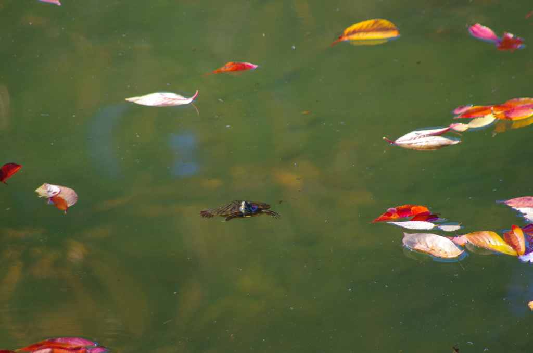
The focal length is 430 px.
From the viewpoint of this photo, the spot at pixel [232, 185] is 49.2 centimetres away.
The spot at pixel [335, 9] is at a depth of 51.7 centimetres.
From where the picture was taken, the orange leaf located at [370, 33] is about 51.9 centimetres away.
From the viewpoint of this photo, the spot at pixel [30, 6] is 49.7 centimetres away.
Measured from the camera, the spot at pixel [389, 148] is 50.4 centimetres away.
